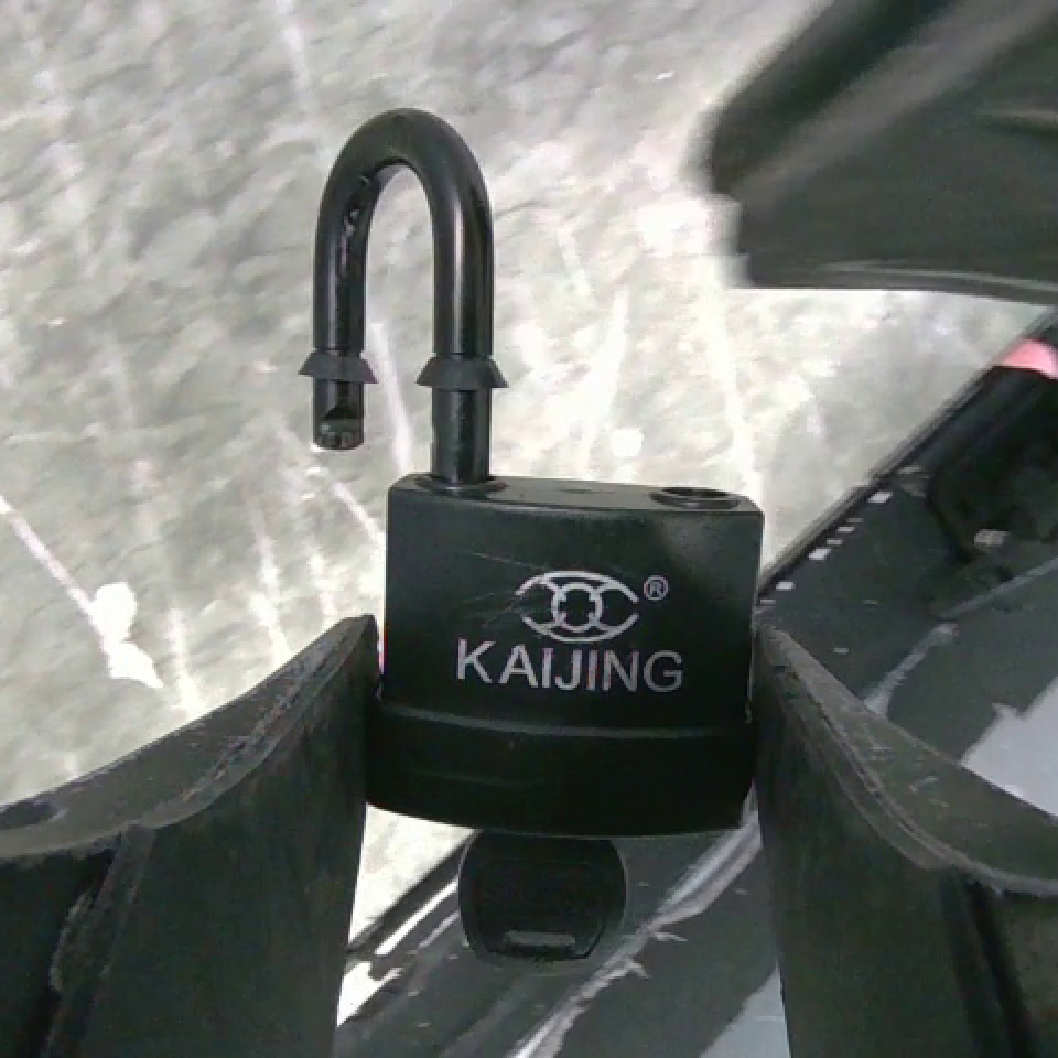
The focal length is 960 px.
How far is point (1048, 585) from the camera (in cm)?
41.8
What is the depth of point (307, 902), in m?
0.10
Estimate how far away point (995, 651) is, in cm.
41.0
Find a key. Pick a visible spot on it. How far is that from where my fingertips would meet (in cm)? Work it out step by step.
Where the fingertips would meet: at (575, 647), depth ≈ 14.9 cm
Key: at (538, 900), depth ≈ 14.3 cm
Ahead = object depth - fingertip depth = 14.3 - 14.9 = -0.6 cm
Right of the fingertips ≈ -0.5 cm
Down from the fingertips ≈ 3.8 cm
Distance = √(ahead² + right² + down²) = √((-0.6)² + (-0.5)² + 3.8²) = 3.9 cm
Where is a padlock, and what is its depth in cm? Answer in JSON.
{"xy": [565, 664], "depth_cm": 12.7}
